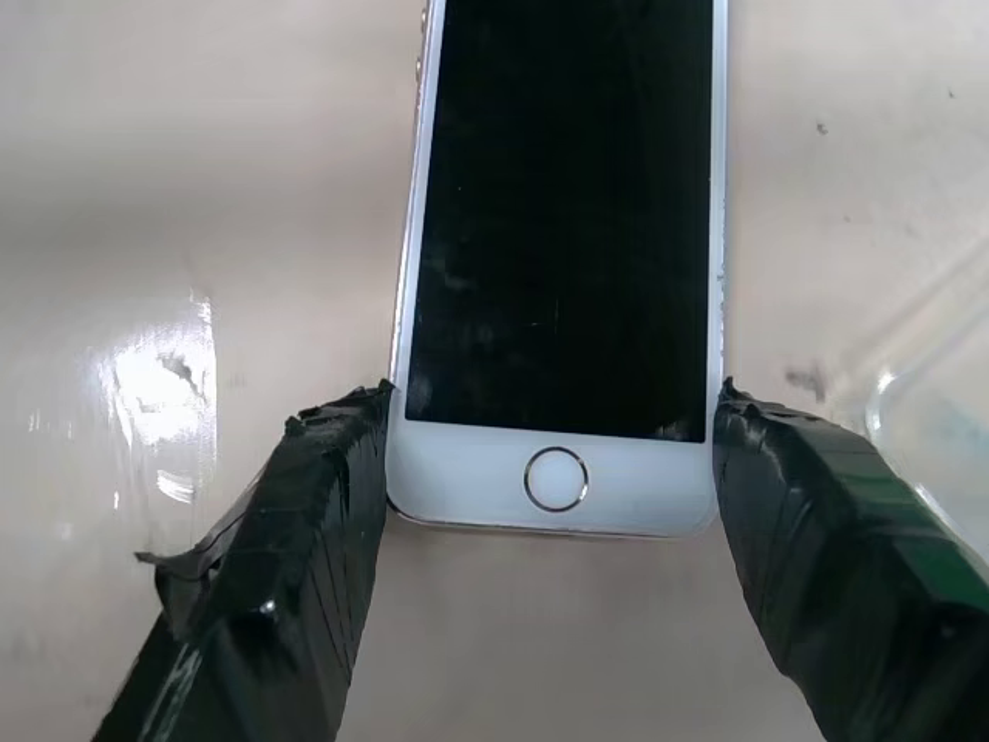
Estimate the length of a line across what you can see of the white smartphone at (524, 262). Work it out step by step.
Actual size ≈ 5.3 cm
Edge pixels: (404, 258), (721, 269)
Apparent size = √((721 − 404)² + (269 − 258)²) = 317 px
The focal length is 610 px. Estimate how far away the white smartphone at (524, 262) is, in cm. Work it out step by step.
Distance from the camera = focal length × actual size ÷ apparent size = 610 × 5.3 ÷ 317 = 10.2 cm
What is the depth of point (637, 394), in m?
0.100
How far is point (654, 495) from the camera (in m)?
0.095
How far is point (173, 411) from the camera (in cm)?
10.2
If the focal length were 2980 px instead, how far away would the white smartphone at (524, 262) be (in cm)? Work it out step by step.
Distance from the camera = focal length × actual size ÷ apparent size = 2980 × 5.3 ÷ 317 = 49.8 cm
